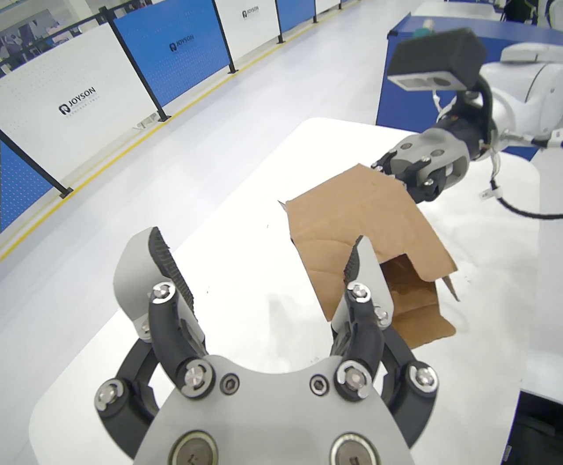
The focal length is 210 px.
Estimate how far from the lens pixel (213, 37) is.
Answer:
Approximately 279.8 cm
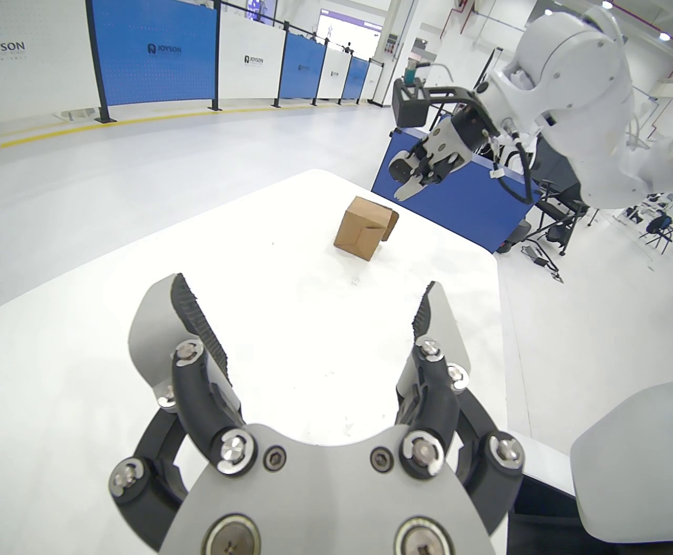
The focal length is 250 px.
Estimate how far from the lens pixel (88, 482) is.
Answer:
Approximately 18.1 cm
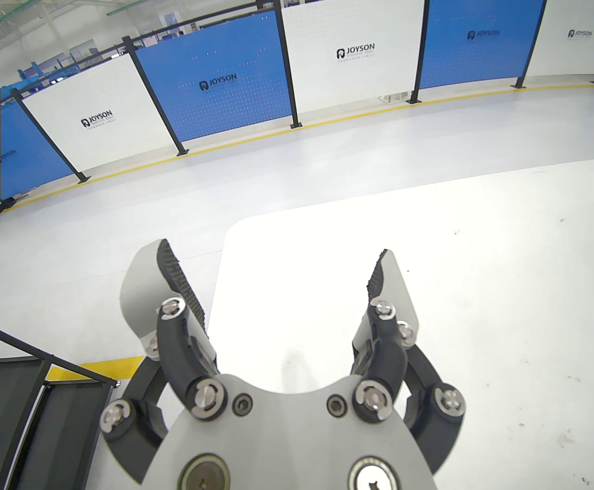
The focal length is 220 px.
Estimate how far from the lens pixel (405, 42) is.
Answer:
Approximately 217.4 cm
